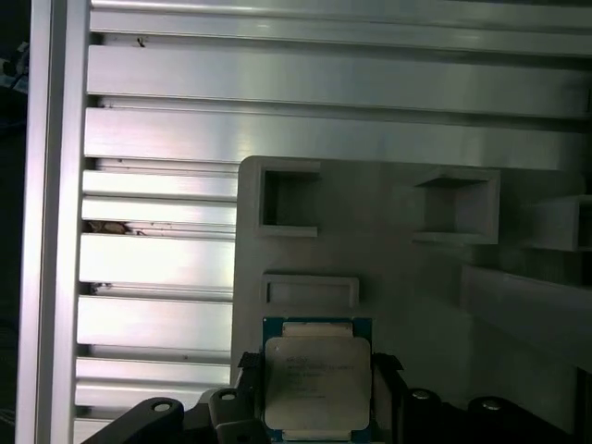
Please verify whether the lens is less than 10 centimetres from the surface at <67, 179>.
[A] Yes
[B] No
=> [B] No
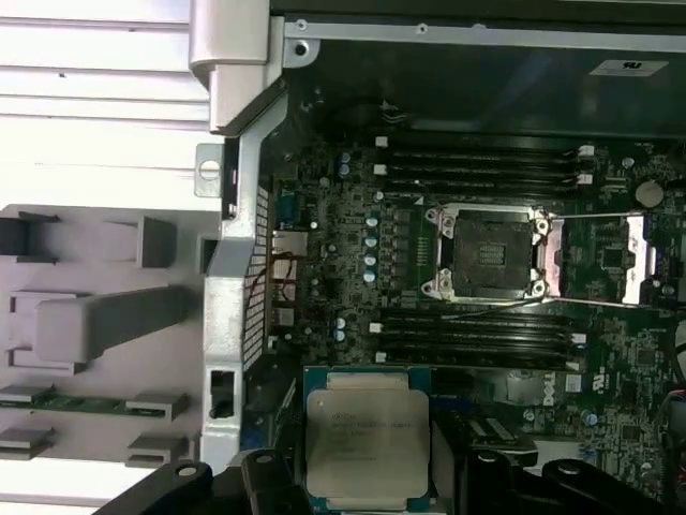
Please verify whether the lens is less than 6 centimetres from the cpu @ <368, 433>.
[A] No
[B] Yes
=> [A] No
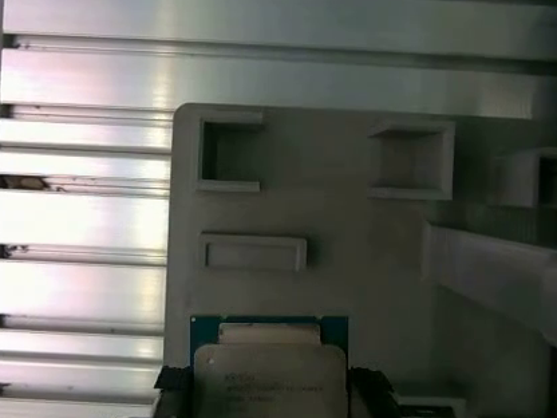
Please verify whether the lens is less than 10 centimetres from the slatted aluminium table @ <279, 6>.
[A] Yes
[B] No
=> [B] No
